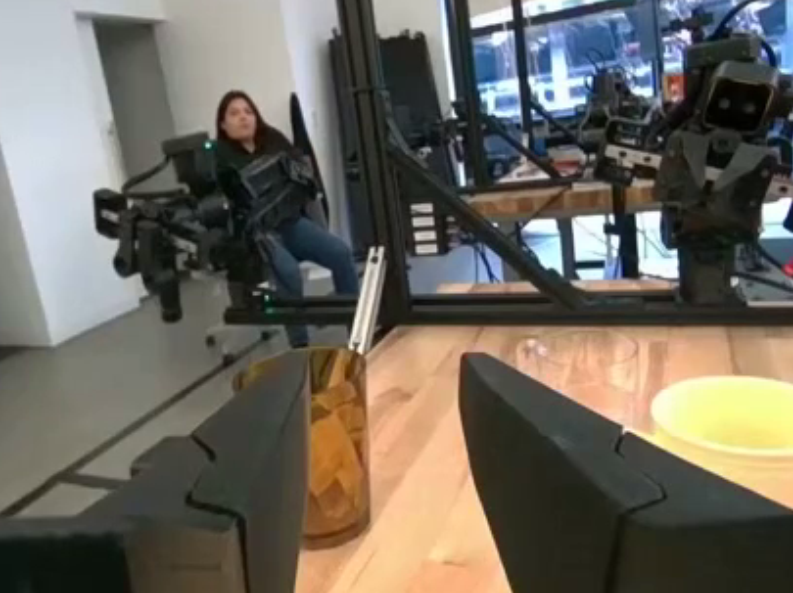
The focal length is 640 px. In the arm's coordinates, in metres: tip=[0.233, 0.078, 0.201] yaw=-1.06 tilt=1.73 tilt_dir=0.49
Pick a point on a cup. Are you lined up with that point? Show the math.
Cup: at (754, 427)
Where the gripper would land if lowered straight down: below the image
Error right in the image ≈ 0.203 m
Error up in the image ≈ 0.227 m
Image right, in the arm's axes = (cos(yaw), sin(yaw)) = (cos(-1.06), sin(-1.06)) = (0.489, -0.872)
Image up, in the arm's axes = (-sin(yaw), cos(yaw)) = (0.872, 0.489)
Move = error right · image right + error up · image up = 0.203 · (0.489, -0.872) + 0.227 · (0.872, 0.489) = (0.297, -0.066) m
Goal = tip + move = (0.233, 0.078) + (0.297, -0.066) = (0.530, 0.012) m
Distance to move = √(0.297² + (-0.066)²) = 0.304 m
Lined up (within 0.02 m)? 0.304 ≥ 0.02, so no
